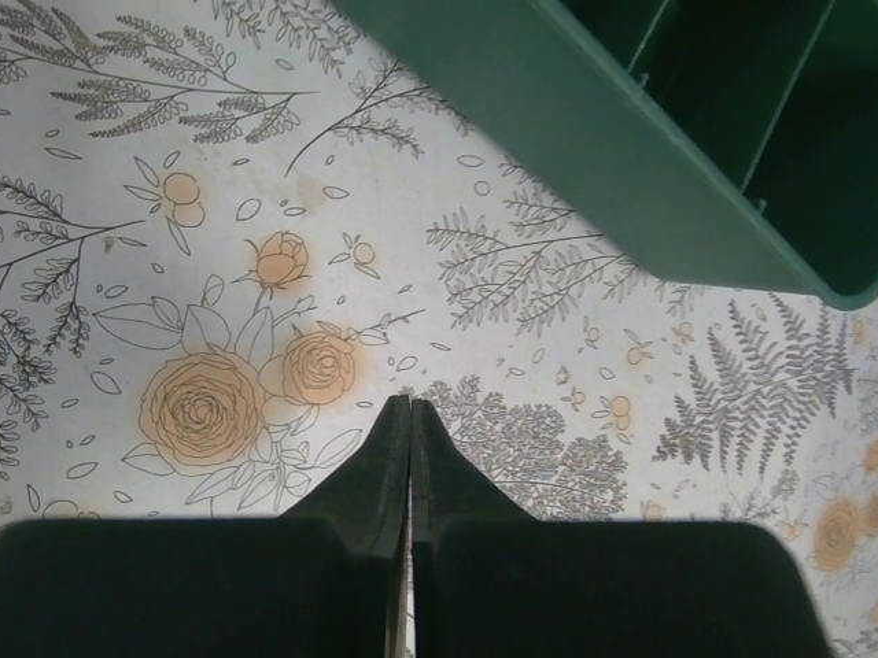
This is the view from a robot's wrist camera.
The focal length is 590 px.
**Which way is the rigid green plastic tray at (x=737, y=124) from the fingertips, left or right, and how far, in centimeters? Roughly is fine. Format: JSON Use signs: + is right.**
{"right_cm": 11}

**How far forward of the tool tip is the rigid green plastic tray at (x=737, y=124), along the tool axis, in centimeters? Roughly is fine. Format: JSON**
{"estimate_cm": 11}

